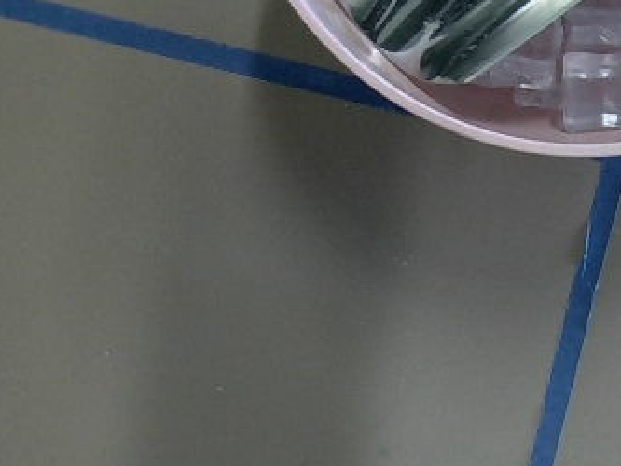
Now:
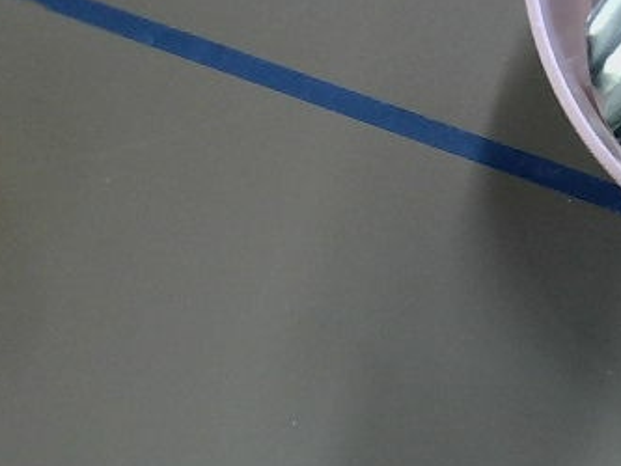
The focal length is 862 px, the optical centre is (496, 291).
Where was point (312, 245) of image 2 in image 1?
[97, 176]
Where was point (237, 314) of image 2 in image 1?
[31, 254]
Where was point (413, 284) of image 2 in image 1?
[204, 202]
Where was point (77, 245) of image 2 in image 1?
out of view
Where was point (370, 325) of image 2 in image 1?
[168, 248]
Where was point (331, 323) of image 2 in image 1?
[128, 251]
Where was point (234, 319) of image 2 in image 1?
[28, 260]
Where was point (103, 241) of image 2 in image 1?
out of view
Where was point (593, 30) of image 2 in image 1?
out of view
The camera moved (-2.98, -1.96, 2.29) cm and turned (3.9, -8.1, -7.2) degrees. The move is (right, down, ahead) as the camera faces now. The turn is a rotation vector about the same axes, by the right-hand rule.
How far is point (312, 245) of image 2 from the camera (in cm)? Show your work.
In image 1: (97, 176)
Lens distortion: small
Corrected for the turn = (97, 176) rotated by (-3.9, 8.1, 7.2) degrees = (252, 201)
Parallax in x = 252 − 312 = -60 px
Pixels from centre = 252 − 496 = -244 px
Depth = (focal length × move right − pixels from centre × move ahead) / parallax = (862 × (-2.98) − (-244) × 2.29) / (-60) = (-2568.76 − (-558.76)) / (-60) = -2010 / (-60) = 33.5 cm
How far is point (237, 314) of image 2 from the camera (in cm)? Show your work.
In image 1: (31, 254)
Lens distortion: small
Corrected for the turn = (31, 254) rotated by (-3.9, 8.1, 7.2) degrees = (183, 266)
Parallax in x = 183 − 237 = -54 px
Pixels from centre = 183 − 496 = -313 px
Depth = (focal length × move right − pixels from centre × move ahead) / parallax = (862 × (-2.98) − (-313) × 2.29) / (-54) = (-2568.76 − (-716.77)) / (-54) = -1851.99 / (-54) = 34.3 cm
